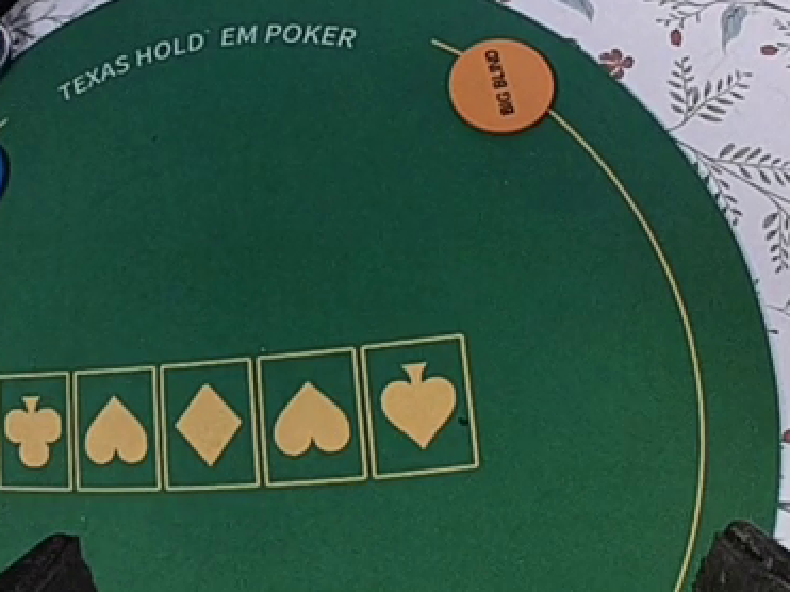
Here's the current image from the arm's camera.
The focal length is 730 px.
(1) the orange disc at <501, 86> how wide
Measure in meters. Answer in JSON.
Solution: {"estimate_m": 0.049}
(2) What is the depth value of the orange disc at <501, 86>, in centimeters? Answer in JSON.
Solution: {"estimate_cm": 32.9}
